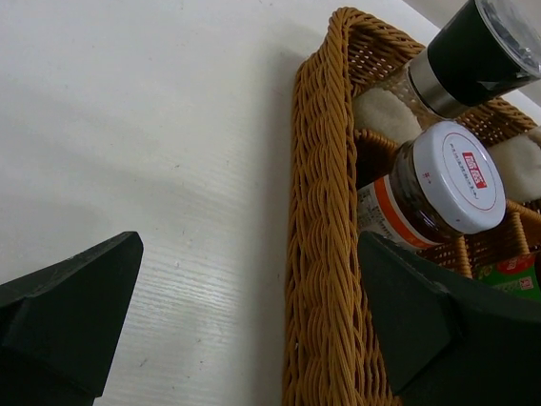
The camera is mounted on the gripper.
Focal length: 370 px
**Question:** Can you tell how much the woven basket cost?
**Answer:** No, the photo can't show that.

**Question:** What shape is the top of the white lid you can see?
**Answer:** Round.

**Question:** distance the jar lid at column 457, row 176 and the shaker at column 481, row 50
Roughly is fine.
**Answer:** about 72mm

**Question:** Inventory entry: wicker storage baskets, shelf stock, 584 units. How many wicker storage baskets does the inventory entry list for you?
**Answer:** The entry lists 584 units.

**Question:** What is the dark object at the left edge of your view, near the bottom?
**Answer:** One of your gripper's fingers.

